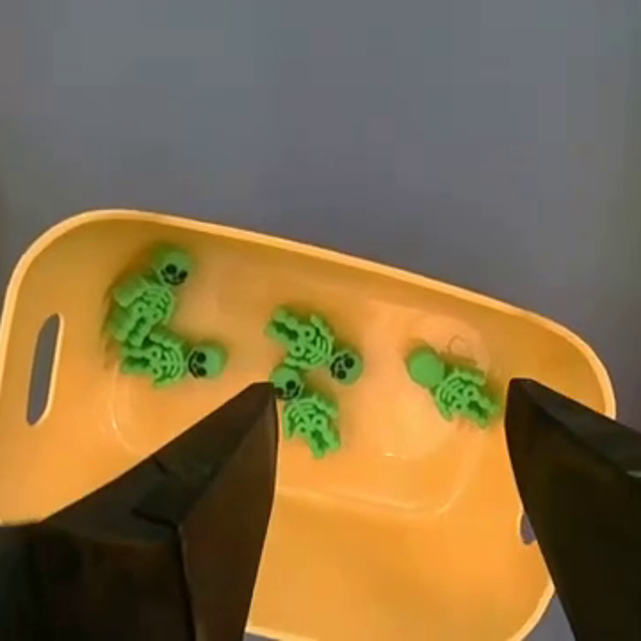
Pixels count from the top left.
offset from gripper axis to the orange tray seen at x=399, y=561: The gripper should go 1 centimeter to the right and 9 centimeters down.
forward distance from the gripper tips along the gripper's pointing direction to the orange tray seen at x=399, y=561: 5 centimeters.
